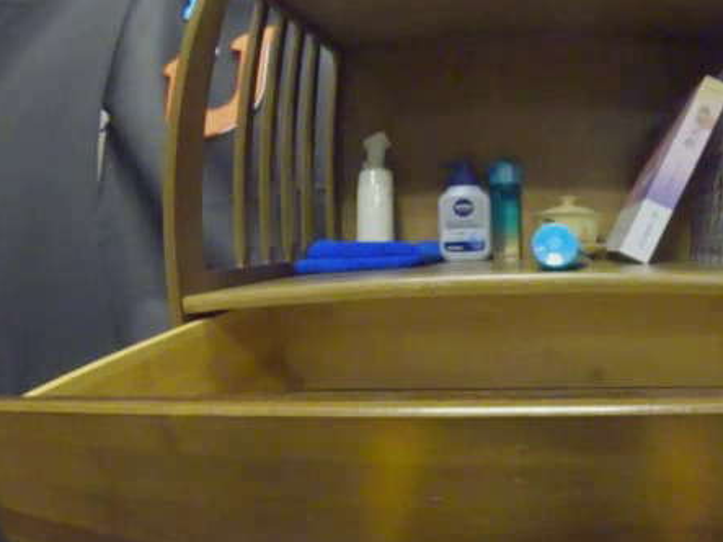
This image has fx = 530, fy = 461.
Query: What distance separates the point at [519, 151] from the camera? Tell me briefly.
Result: Roughly 65.4 cm.
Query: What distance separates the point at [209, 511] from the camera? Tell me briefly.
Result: Roughly 14.1 cm.
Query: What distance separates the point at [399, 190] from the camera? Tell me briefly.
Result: Roughly 71.0 cm.
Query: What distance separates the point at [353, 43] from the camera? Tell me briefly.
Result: Roughly 67.5 cm.
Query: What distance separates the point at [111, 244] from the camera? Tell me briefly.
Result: Roughly 115.5 cm.
